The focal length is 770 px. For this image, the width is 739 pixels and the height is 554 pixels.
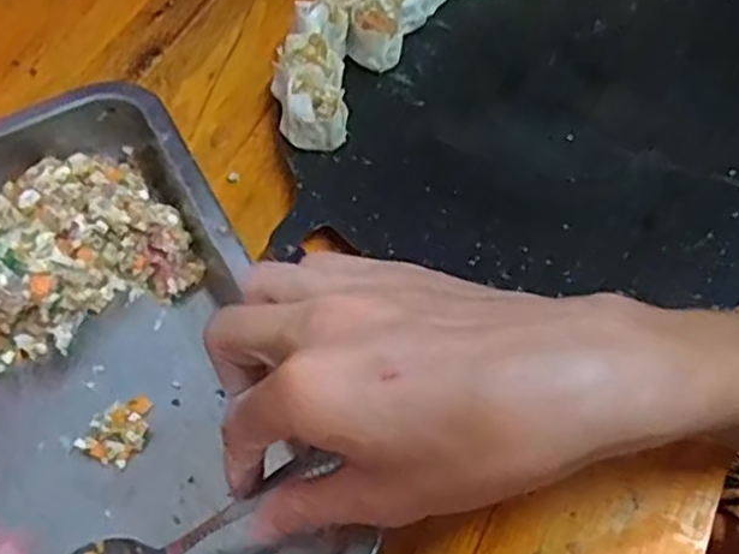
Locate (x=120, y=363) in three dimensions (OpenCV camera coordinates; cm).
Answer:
(-12.0, 4.2, 38.6)

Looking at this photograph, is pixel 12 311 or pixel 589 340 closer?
pixel 589 340

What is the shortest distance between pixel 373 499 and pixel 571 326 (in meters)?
0.09

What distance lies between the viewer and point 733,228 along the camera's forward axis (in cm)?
38.9

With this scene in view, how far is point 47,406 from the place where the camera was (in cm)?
37.8

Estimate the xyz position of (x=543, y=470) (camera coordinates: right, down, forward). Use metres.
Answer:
(0.053, 0.059, 0.229)

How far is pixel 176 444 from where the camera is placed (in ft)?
1.19

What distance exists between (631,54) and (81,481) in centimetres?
38.5

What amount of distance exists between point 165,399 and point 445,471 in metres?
0.18

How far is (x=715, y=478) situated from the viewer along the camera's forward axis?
0.32m

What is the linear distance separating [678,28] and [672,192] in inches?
5.01

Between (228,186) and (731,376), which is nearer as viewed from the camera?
(731,376)

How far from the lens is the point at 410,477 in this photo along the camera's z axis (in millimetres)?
239

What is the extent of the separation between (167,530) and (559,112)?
0.31m

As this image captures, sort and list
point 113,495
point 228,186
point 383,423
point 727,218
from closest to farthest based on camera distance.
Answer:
point 383,423 < point 113,495 < point 727,218 < point 228,186

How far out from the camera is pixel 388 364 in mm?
235

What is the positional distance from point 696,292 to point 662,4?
0.687 ft

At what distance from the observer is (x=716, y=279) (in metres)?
0.37

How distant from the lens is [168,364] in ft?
1.26

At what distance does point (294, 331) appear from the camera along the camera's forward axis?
0.26 meters

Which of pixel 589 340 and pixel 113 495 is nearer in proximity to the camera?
pixel 589 340

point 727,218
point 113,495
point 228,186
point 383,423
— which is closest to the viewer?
point 383,423

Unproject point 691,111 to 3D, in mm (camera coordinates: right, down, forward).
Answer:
(188, -96, 433)
